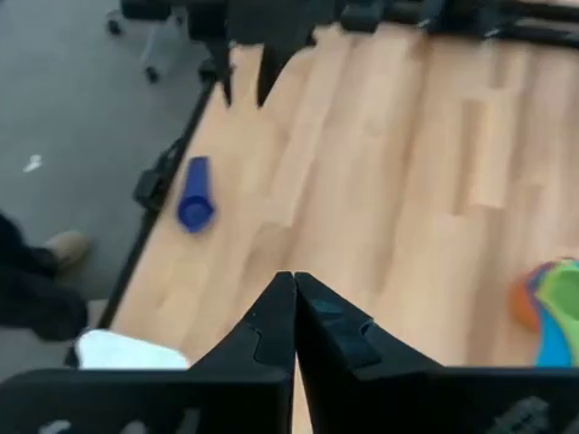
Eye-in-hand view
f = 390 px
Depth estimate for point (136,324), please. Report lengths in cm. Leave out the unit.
51.1
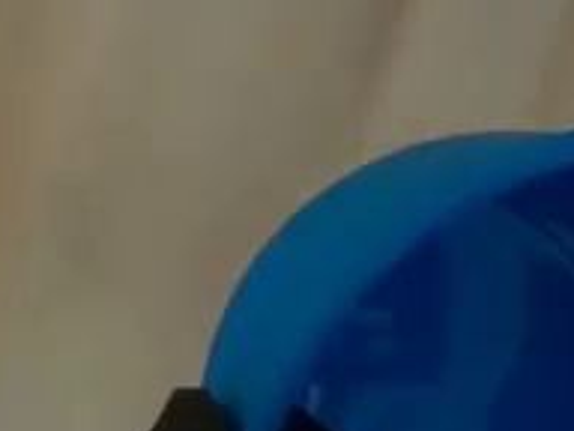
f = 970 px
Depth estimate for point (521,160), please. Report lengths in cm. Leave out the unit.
9.5
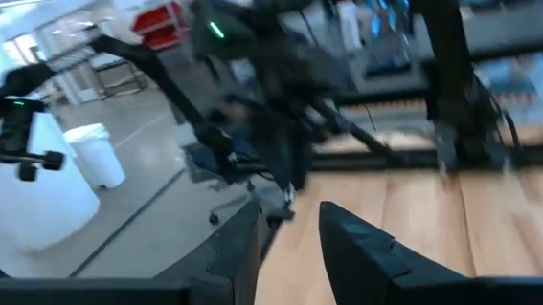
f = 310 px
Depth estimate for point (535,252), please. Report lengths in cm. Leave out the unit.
45.0
